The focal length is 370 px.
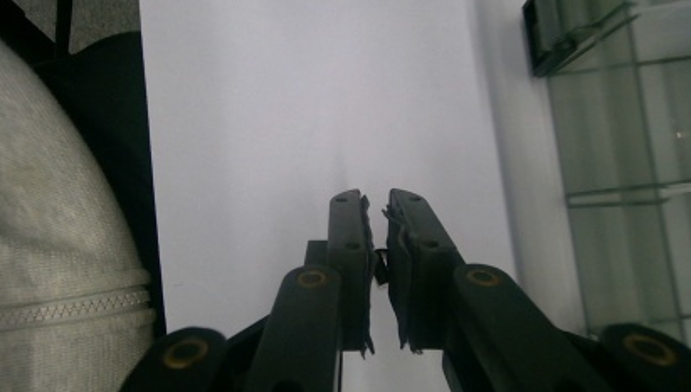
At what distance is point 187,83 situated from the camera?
136mm

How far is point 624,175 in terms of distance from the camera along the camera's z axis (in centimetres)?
13.5

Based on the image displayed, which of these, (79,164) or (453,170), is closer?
(453,170)

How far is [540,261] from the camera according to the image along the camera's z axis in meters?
0.13

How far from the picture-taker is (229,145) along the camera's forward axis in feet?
0.44

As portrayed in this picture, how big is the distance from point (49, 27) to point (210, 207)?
1.01m

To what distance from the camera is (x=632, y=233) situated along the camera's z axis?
132 millimetres

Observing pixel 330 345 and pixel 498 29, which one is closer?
pixel 330 345

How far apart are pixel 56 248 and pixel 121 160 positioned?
0.211 feet

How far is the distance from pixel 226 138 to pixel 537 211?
118 millimetres

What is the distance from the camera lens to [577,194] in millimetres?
127

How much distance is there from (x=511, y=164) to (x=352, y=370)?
0.10 meters

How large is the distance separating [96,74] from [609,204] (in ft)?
0.95

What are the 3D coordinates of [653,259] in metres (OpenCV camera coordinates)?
(0.112, 0.023, 0.133)

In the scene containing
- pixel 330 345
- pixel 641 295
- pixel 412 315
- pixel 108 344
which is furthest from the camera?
pixel 108 344

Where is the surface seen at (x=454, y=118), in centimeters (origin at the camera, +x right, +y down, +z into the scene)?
(4.1, -2.9, 13.6)

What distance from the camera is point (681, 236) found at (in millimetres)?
134

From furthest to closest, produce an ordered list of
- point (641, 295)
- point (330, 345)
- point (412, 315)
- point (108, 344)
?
point (108, 344), point (641, 295), point (412, 315), point (330, 345)

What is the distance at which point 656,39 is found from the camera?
115 millimetres

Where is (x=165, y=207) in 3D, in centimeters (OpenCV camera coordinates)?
(-6.6, 0.4, 13.3)

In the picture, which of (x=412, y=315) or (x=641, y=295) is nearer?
(x=412, y=315)

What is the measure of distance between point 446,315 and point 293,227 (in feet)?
0.24

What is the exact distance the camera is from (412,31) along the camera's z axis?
13.7 centimetres
